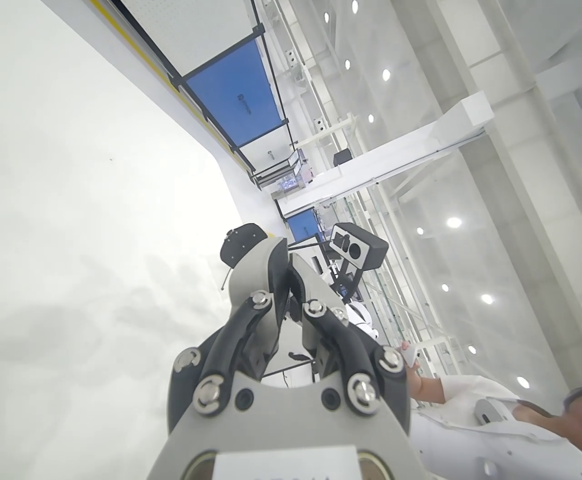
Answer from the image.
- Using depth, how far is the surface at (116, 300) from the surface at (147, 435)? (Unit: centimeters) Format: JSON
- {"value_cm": 14}
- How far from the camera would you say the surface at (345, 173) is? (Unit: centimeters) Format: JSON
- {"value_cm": 373}
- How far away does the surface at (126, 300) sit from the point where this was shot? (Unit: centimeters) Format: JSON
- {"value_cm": 22}
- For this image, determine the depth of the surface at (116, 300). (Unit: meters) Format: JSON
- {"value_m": 0.22}
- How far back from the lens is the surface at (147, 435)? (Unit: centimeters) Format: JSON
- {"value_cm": 19}
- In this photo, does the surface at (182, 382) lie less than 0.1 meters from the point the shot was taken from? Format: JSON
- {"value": true}
